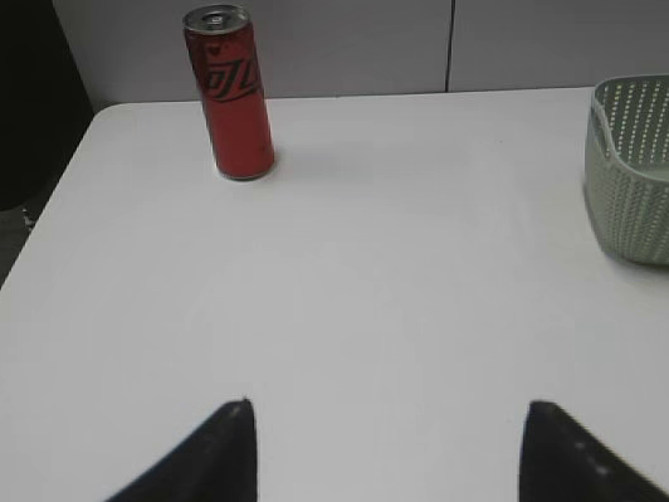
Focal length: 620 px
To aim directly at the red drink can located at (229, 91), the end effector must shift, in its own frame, up.
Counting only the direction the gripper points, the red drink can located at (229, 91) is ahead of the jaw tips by 0.404 metres.
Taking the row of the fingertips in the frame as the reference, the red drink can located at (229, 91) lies above it.
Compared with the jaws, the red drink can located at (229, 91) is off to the left.
